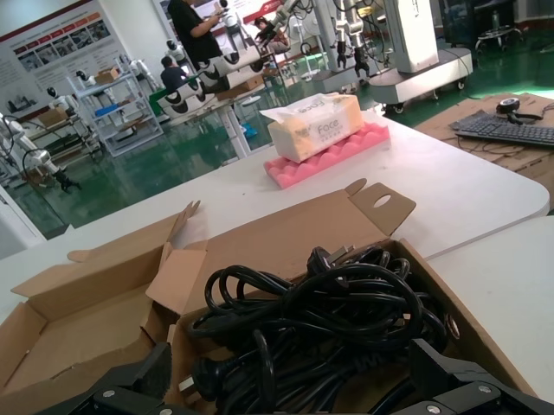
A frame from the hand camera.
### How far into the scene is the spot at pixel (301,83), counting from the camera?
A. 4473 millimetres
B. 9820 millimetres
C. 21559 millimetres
A

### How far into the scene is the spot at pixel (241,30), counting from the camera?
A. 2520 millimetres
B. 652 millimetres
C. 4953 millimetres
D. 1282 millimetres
C

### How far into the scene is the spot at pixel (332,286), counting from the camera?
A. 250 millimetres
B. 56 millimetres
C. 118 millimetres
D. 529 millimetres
A

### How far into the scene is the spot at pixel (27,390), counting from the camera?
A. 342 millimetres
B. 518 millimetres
A

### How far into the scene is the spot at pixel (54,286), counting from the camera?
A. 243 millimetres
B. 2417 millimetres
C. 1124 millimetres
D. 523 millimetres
D

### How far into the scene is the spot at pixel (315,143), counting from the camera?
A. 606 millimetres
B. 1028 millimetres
A

